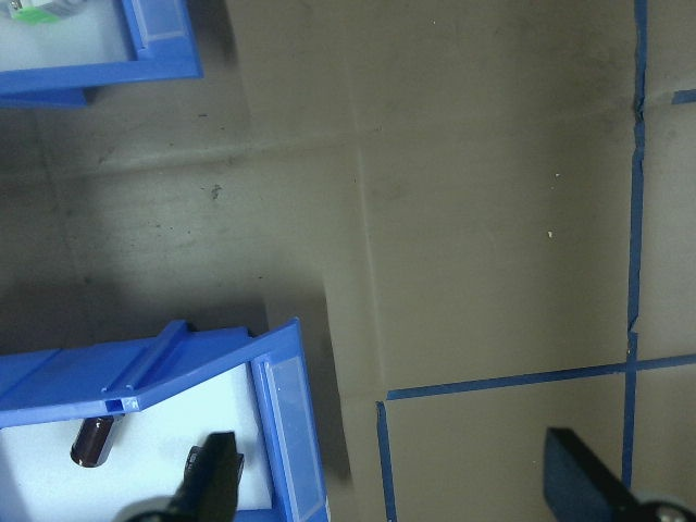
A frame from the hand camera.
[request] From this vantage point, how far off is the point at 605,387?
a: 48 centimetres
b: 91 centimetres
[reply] a
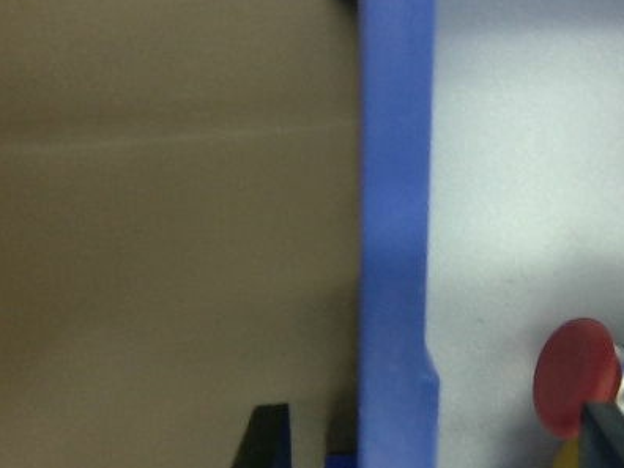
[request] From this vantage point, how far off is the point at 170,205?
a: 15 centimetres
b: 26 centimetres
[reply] b
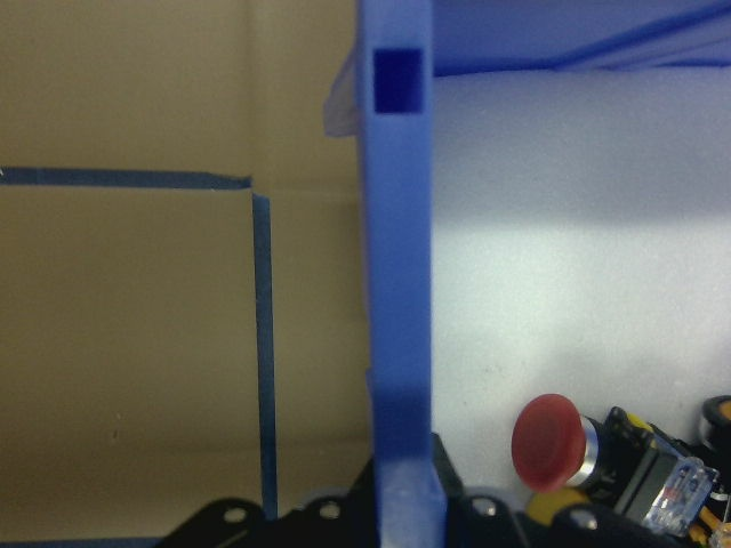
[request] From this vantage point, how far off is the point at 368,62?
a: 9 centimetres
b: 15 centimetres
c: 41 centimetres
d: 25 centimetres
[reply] a
